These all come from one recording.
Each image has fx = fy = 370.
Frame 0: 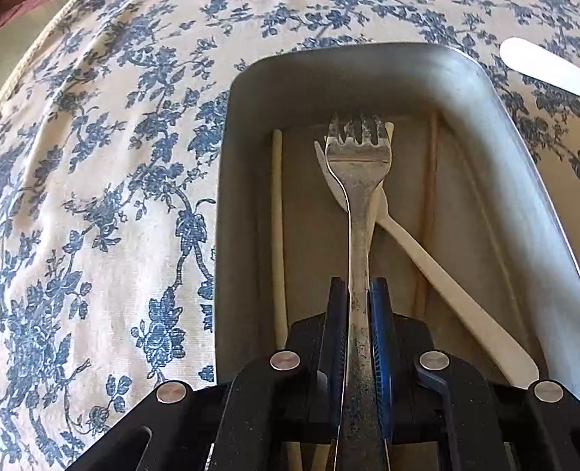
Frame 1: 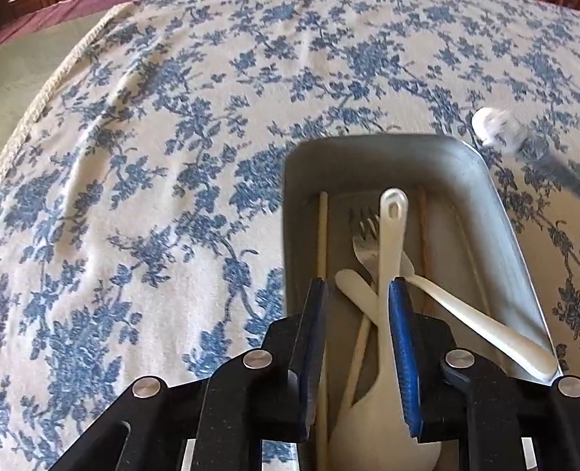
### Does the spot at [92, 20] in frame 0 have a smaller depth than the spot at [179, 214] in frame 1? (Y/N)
N

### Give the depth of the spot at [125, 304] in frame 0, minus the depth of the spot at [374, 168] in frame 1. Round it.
-2 in

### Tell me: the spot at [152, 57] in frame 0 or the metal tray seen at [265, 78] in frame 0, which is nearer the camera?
the metal tray seen at [265, 78] in frame 0

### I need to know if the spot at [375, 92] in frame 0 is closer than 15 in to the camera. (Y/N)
Y

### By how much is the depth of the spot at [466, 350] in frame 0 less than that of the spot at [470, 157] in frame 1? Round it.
3 in

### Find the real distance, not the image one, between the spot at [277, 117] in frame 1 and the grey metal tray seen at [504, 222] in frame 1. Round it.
8 in

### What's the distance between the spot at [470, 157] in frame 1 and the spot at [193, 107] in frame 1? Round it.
10 in

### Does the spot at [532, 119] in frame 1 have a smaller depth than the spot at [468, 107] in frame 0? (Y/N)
N

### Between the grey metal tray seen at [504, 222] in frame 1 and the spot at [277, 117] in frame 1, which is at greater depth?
the spot at [277, 117] in frame 1

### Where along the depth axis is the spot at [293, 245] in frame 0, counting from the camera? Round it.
7 in

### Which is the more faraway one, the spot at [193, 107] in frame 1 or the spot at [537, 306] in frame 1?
the spot at [193, 107] in frame 1

